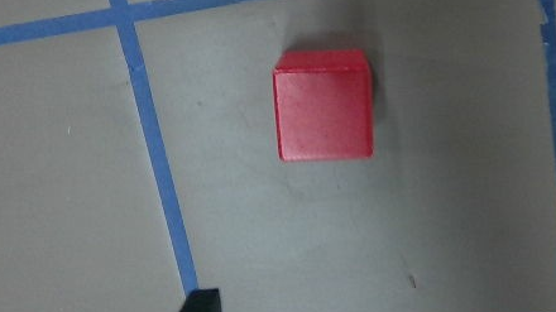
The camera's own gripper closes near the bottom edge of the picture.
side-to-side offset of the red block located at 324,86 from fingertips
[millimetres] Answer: Left by 27 mm.
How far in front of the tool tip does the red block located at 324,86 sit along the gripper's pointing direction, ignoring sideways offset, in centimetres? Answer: About 13.8 cm.
